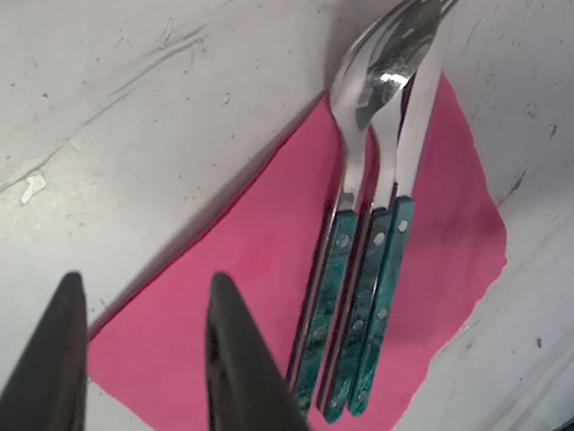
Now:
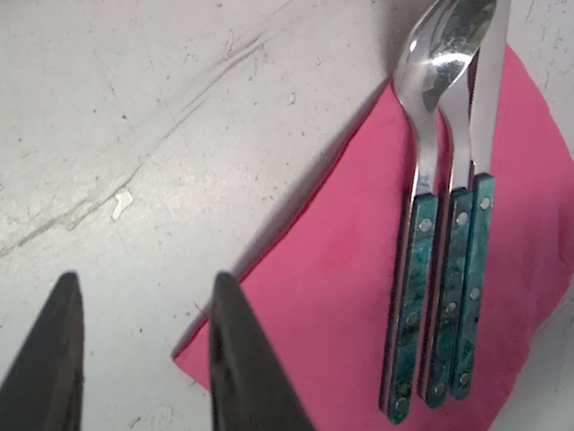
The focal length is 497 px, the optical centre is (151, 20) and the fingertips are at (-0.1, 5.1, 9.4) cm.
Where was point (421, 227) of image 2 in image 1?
[339, 243]
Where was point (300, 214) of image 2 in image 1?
[220, 217]
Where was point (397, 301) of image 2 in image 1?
[307, 314]
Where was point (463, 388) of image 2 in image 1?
[361, 404]
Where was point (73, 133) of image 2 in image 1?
out of view
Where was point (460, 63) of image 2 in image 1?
[395, 84]
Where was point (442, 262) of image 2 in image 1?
[355, 279]
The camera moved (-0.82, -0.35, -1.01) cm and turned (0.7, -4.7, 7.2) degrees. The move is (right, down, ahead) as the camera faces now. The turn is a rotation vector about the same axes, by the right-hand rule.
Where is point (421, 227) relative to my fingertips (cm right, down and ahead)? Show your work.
In image 1: (339, 243)
Lens distortion: small
Without the rotation = (339, 243) rotated by (-0.7, 4.7, -7.2) degrees = (417, 230)
Parallax in x = 417 − 421 = -4 px, too small to triangulate
Depth ≈ 22.2 cm
Right of the camera ≈ 12.1 cm
Down from the camera ≈ 8.7 cm
From the fingertips = (right, down, depth) − fingertips = (12.1, 8.7, 22.2) − (-0.1, 5.1, 9.4) = (12.2, 3.6, 12.8) cm
Is that point where the fingertips would close? no
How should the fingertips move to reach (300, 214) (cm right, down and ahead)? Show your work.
In image 1: (220, 217)
Lens distortion: small, but non-square pixels can throw off triangulation
Depth ≈ 20.1 cm
Right of the camera ≈ 6.0 cm
Down from the camera ≈ 7.3 cm
From the fingertips = (right, down, depth) − fingertips = (6.0, 7.3, 20.1) − (-0.1, 5.1, 9.4) = (6.1, 2.2, 10.7) cm
Is that point where the fingertips would close? no
